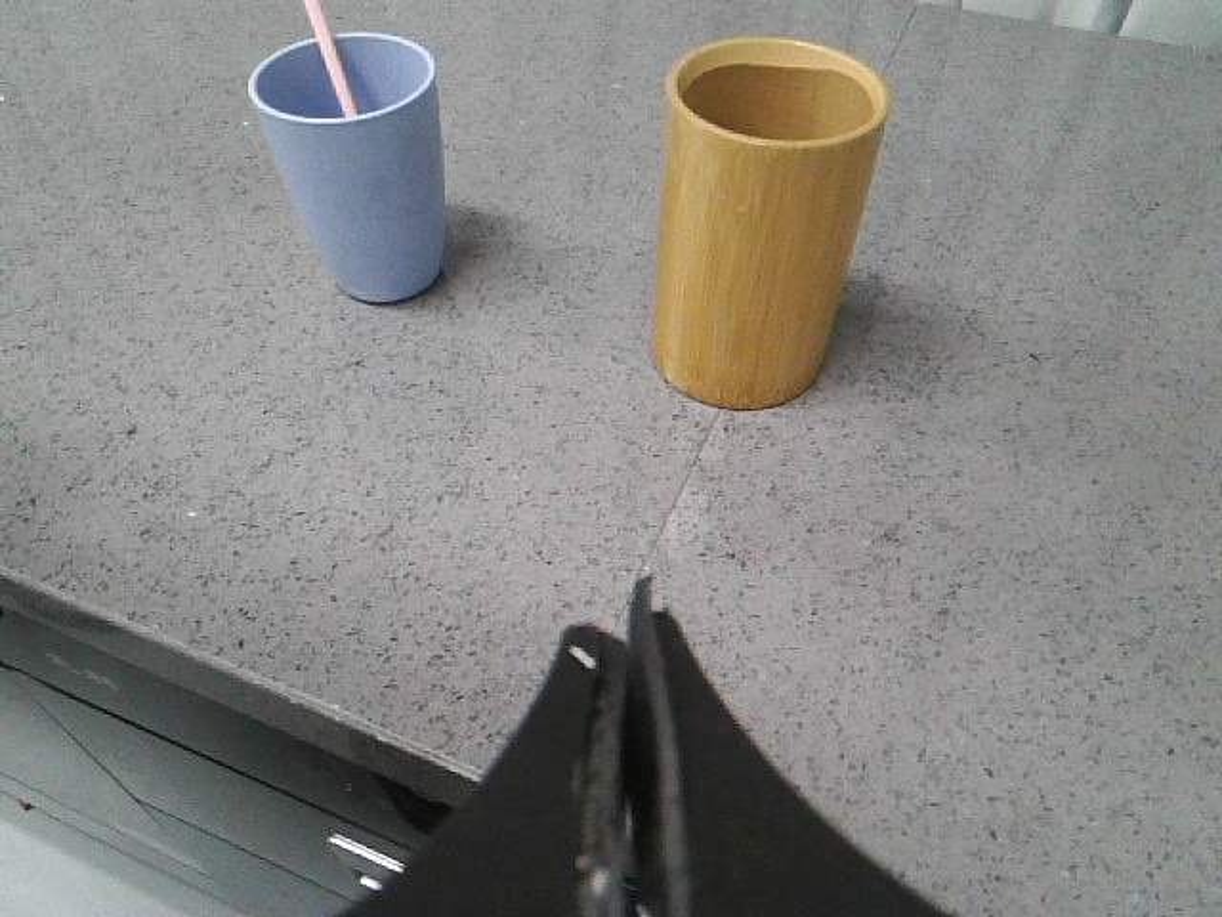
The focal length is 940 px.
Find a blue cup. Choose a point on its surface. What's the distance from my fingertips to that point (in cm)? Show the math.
Where the fingertips would meet: at (629, 694), depth: about 11.7 cm
Blue cup: at (363, 176), depth: about 40.3 cm
Forward = object depth - fingertip depth = 40.3 - 11.7 = 28.6 cm
Right of the fingertips: about -10.6 cm
Down from the fingertips: about -14.3 cm
Straight-line distance = sqrt(forward^2 + right^2 + down^2) = sqrt(28.6^2 + (-10.6)^2 + (-14.3)^2) = 33.7 cm
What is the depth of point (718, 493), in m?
0.39
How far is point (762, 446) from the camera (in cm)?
40.5
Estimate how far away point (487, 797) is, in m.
0.08
